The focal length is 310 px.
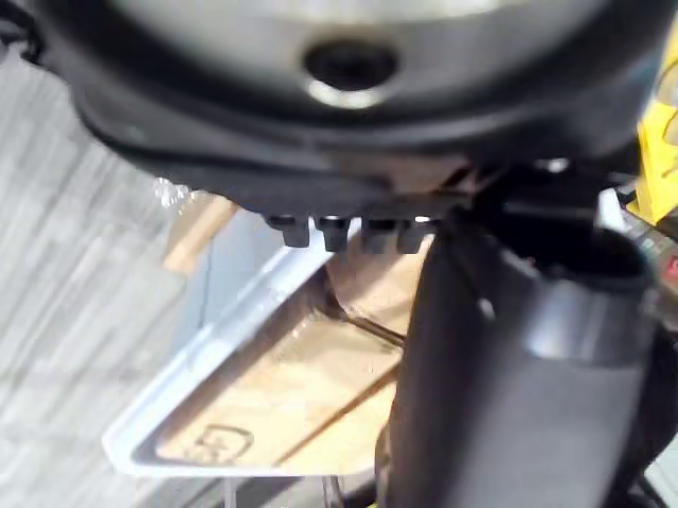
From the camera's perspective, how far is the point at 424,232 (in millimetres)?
118

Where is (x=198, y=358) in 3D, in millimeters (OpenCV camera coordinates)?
(-138, 77, 283)

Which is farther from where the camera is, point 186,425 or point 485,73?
point 186,425

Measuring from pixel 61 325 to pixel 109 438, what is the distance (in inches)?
31.54

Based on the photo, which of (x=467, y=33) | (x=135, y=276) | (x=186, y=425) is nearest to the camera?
(x=467, y=33)

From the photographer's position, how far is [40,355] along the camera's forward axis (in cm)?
95.6

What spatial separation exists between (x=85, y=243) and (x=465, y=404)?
975 millimetres

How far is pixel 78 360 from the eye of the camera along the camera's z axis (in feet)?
3.349

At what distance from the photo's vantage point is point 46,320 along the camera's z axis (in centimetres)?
87.0

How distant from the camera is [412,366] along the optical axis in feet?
0.208

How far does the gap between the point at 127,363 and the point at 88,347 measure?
0.152 m

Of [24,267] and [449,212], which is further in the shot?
[24,267]

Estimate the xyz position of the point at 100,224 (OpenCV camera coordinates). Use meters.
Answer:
(-0.592, -0.110, 0.739)

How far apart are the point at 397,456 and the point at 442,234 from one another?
48mm

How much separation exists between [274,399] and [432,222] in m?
0.299

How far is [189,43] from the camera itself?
0.040m

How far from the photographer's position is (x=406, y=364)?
0.068m

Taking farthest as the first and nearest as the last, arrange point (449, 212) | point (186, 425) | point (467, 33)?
point (186, 425), point (449, 212), point (467, 33)

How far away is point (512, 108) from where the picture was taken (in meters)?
0.043

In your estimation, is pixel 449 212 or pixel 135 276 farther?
pixel 135 276

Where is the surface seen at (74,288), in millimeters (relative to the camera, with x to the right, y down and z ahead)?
(-733, 43, 829)

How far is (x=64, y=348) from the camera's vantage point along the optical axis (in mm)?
964
